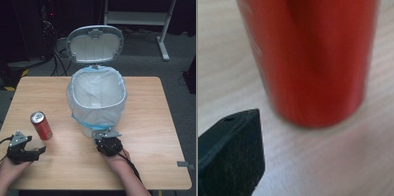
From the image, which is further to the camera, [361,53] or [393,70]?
[393,70]

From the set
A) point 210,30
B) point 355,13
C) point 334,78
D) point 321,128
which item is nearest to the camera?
point 355,13

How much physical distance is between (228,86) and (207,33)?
48mm

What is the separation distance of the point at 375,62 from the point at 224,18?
0.11m

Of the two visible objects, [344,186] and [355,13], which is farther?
[344,186]

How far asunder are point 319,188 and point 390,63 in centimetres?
9.0

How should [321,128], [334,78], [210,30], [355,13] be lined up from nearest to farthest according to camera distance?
[355,13]
[334,78]
[321,128]
[210,30]

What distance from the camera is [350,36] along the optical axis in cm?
11.1

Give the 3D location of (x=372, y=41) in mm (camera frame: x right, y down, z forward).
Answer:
(34, -25, 125)

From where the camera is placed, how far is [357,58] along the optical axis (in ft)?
0.40

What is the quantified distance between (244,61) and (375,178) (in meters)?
0.11

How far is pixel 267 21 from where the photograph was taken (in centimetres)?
10.9

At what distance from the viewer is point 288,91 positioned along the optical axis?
0.14 m

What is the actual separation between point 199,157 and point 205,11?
17.0cm

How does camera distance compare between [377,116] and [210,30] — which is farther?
[210,30]

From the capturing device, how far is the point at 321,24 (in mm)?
105

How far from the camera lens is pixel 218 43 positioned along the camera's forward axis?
0.20 meters

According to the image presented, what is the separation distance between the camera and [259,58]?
0.433 ft

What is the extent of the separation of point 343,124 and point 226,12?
4.77 inches

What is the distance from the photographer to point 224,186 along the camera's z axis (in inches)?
2.89

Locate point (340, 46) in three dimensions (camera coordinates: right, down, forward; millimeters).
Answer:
(18, -20, 113)

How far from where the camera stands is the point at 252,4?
0.353 ft

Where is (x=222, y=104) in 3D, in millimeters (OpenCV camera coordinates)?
(-39, 4, 168)
